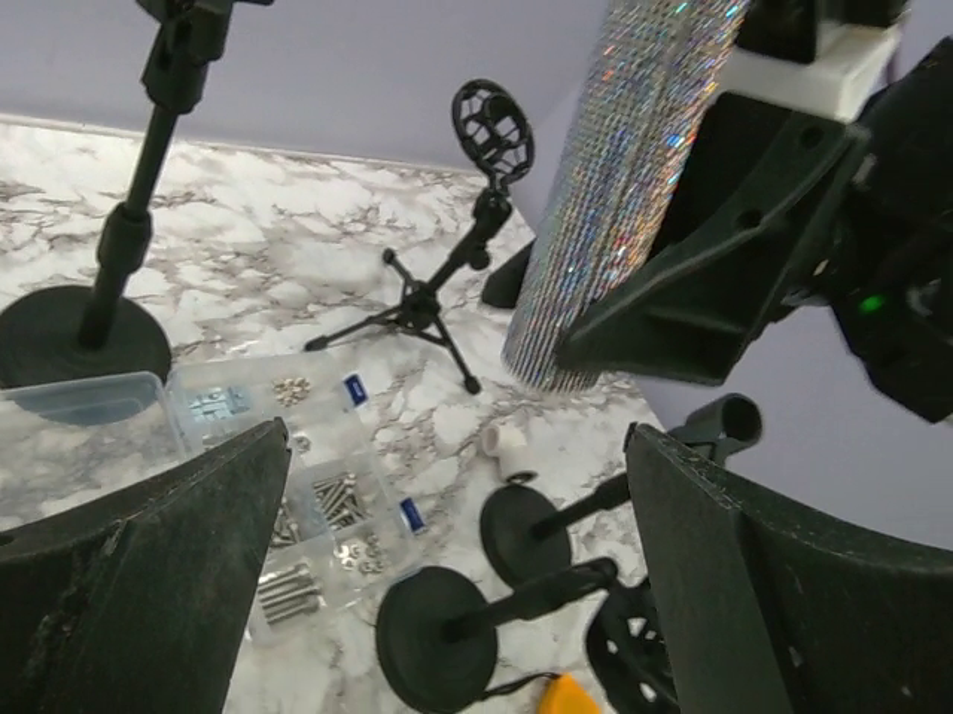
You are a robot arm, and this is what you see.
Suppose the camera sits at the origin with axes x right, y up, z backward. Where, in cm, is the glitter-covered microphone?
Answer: 5.3, 9.1, -16.8
